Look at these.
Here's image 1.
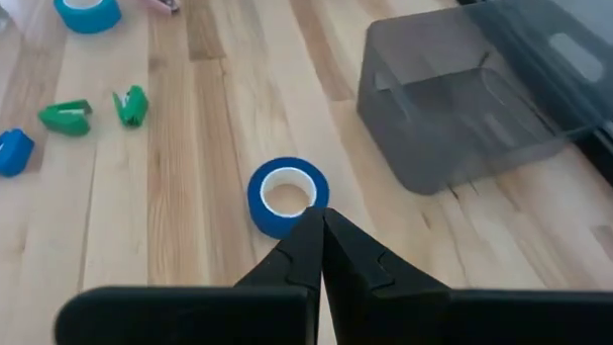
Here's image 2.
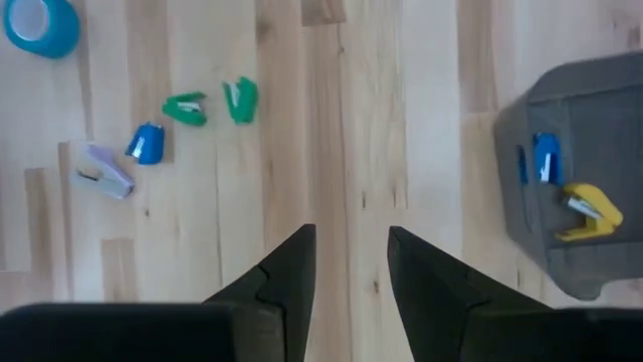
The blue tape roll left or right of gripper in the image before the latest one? Left
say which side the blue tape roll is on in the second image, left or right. Left
